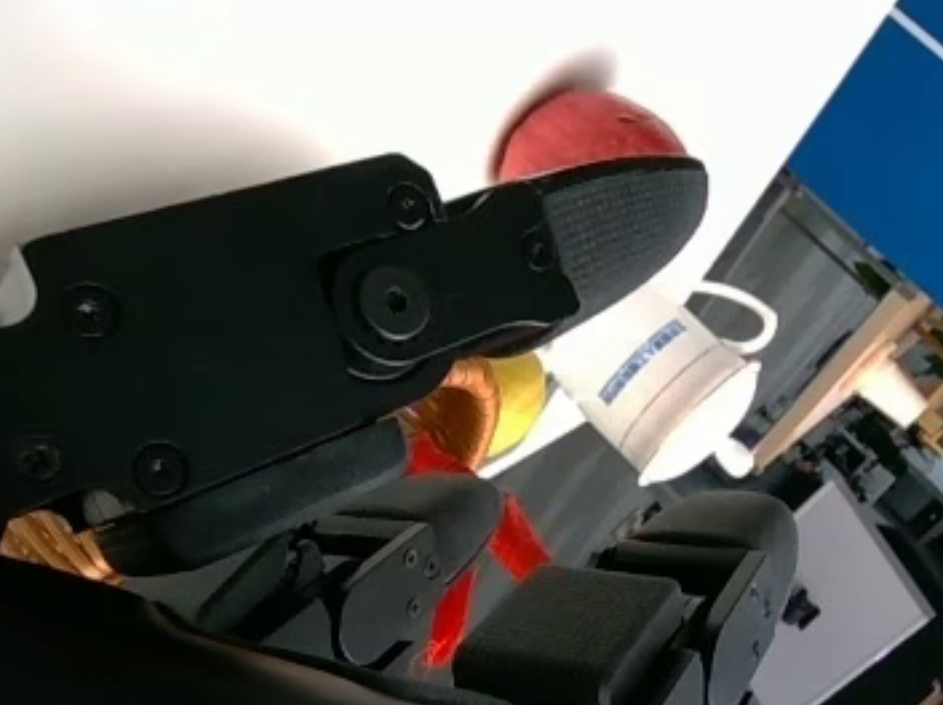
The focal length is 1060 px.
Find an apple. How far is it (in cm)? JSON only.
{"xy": [589, 124], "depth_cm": 40.1}
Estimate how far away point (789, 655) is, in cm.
179.7
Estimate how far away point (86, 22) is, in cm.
22.3
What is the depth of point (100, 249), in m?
0.072
